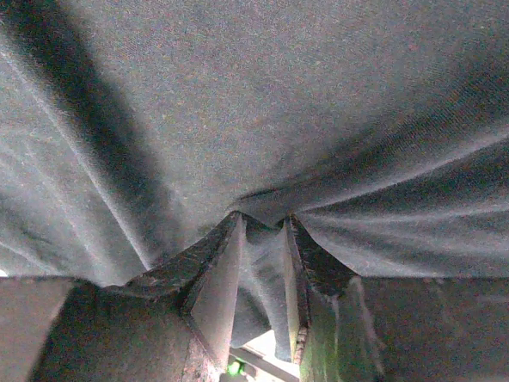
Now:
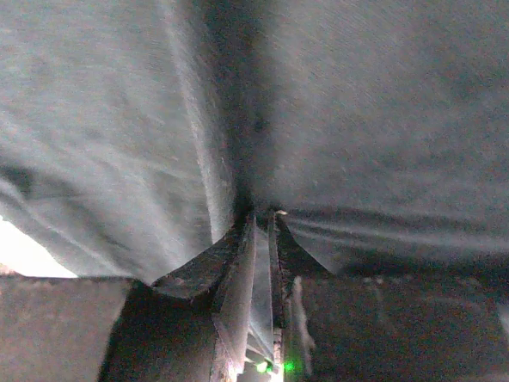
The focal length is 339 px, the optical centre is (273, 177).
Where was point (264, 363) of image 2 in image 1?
[235, 364]
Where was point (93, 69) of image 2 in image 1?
out of view
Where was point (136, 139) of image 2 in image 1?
[11, 121]
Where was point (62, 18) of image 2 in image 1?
out of view
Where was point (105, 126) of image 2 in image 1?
out of view
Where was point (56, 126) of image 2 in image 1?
out of view
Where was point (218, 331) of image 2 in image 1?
on the gripper
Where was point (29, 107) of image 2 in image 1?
out of view
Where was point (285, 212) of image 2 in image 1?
moved
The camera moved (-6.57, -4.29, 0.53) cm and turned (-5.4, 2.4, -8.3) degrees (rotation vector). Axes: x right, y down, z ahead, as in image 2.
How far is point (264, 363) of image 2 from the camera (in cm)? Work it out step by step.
Match in image 1: (235, 364)
Lens distortion: small
With the camera's turn undone = (235, 364) rotated by (5.4, -2.4, 8.3) degrees = (199, 317)
Parallax in x = 199 - 264 = -65 px
Pixels from centre = 199 - 273 = -74 px
Depth = (focal length · move right - pixels from centre · move ahead) / parallax = (339 · (-6.57) - (-74) · 0.53) / (-65) = (-2227.23 - (-39.22)) / (-65) = -2188.01 / (-65) = 33.7 cm
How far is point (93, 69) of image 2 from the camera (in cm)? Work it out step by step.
Match in image 1: out of view, so can't triangulate
Estimated depth ≈ 12.3 cm
